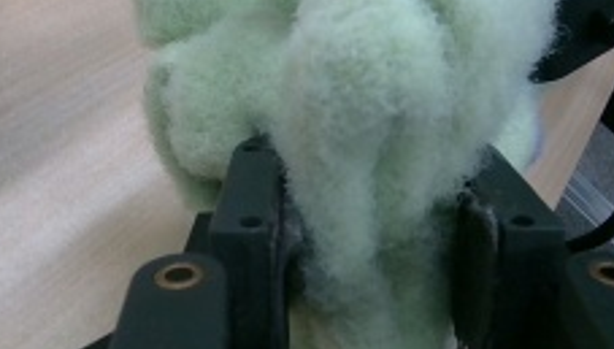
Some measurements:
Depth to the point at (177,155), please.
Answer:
10.4 cm
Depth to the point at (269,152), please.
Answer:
9.2 cm
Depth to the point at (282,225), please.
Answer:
8.4 cm
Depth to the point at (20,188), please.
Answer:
15.1 cm
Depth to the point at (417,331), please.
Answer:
9.0 cm
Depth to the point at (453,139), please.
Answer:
8.3 cm
